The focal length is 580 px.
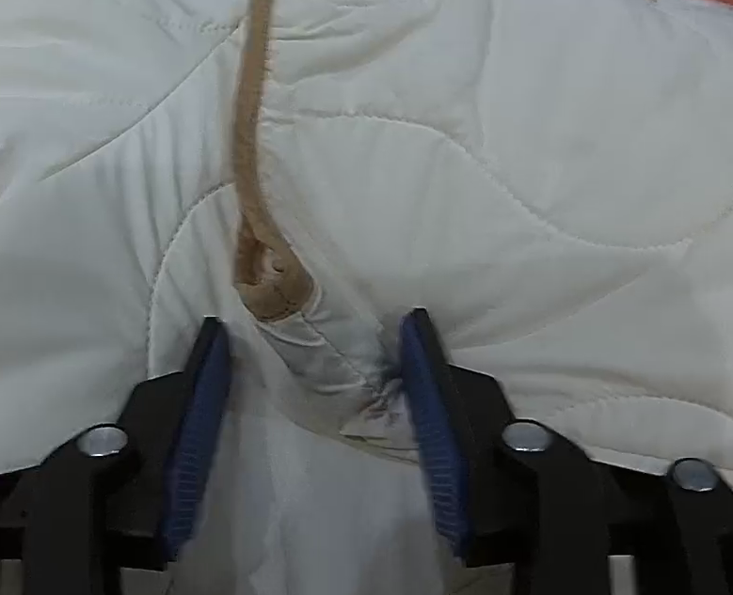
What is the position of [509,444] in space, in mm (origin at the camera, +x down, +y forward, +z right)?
(21, 79, 20)

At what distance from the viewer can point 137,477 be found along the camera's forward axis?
73 mm

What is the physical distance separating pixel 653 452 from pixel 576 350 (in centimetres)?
2.9

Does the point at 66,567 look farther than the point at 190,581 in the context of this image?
No

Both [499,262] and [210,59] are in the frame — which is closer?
[499,262]

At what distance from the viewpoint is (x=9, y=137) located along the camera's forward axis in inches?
4.96

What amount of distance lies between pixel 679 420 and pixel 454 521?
67 mm

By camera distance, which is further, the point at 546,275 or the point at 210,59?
the point at 210,59

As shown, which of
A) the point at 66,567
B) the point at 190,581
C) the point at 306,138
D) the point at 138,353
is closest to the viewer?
the point at 66,567

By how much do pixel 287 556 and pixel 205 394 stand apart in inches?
1.27

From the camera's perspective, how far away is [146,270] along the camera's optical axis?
11.8 centimetres

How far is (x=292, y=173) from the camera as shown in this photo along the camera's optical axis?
13.0 centimetres

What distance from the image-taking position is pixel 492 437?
8.4cm

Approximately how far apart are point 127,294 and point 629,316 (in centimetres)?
10.8

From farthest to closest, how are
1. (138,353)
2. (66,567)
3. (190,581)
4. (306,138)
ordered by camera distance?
(306,138)
(138,353)
(190,581)
(66,567)

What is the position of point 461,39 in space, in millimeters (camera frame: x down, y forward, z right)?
(-66, 139, 26)

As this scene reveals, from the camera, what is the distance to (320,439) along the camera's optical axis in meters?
0.10

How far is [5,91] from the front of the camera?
5.24 inches

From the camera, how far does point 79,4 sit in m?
0.15

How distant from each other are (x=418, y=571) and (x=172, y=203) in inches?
3.71

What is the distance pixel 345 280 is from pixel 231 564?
6.2 centimetres

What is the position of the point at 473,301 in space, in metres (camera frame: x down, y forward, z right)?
(0.001, 0.121, 0.023)

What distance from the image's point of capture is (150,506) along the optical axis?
0.224 feet
